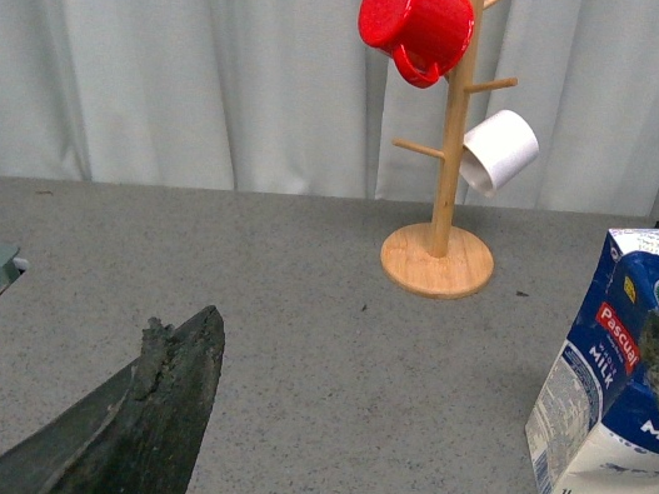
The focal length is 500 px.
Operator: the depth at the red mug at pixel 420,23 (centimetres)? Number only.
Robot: 37.8
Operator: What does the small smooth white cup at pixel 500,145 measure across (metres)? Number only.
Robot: 0.062
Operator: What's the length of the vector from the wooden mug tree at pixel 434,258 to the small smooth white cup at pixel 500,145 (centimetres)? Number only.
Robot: 14.9
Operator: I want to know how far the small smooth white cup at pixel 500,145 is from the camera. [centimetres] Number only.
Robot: 49.6
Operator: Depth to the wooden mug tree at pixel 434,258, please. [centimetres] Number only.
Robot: 57.0
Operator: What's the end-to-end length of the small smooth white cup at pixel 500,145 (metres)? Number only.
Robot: 0.087
